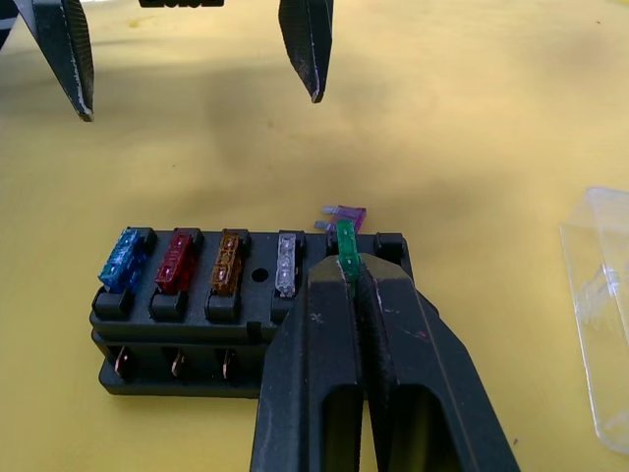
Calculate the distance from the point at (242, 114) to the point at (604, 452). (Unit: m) 0.202
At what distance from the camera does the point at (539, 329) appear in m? 0.127
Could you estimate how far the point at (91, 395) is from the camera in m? 0.118
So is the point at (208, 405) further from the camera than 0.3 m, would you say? Nope.
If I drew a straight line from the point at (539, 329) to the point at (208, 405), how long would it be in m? 0.110
